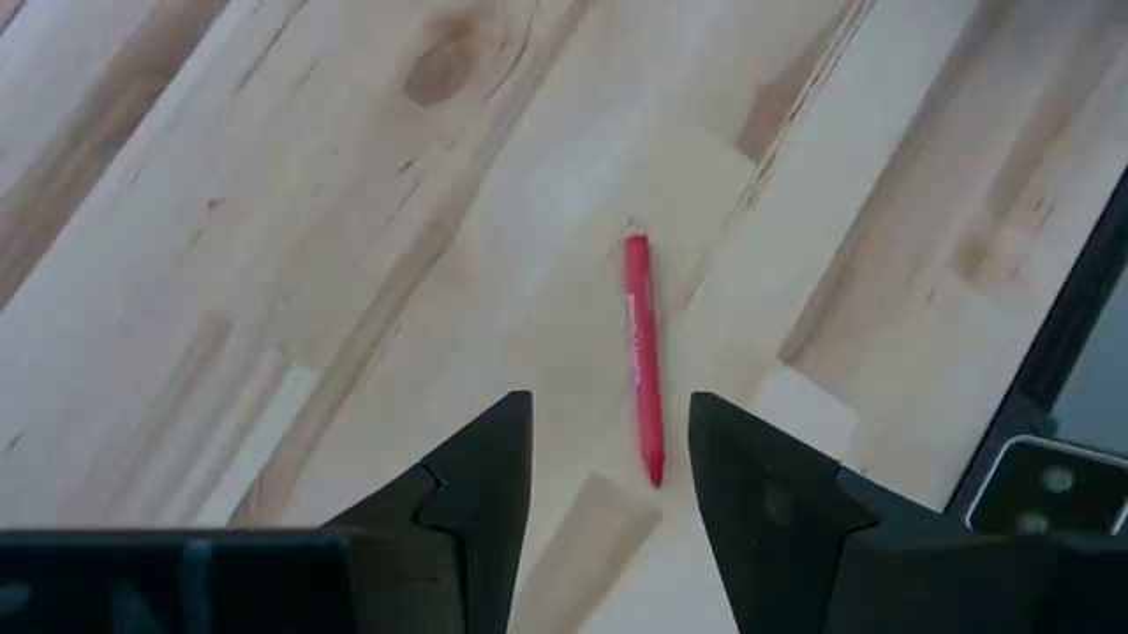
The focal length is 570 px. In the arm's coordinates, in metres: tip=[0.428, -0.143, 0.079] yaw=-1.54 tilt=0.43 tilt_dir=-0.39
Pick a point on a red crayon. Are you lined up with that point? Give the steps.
Red crayon: pixel (644, 333)
Going straight down, the gripper lands at: (549, 387)
Error right in the picture ~ 0.035 m
Error up in the picture ~ 0.019 m
Picture right, in the arm's axes = (cos(yaw), sin(yaw)) = (cos(-1.54), sin(-1.54)) = (0.031, -1.000)
Picture up, in the arm's axes = (-sin(yaw), cos(yaw)) = (1.000, 0.031)
Move = error right * picture right + error up * picture up = 0.035 * (0.031, -1.000) + 0.019 * (1.000, 0.031) = (0.020, -0.034) m
Goal = tip + move = (0.428, -0.143) + (0.020, -0.034) = (0.448, -0.177) m
Length of the move = sqrt(0.020**2 + (-0.034)**2) = 0.039 m
Lined up (within 0.02 m)? 0.039 >= 0.02, so no
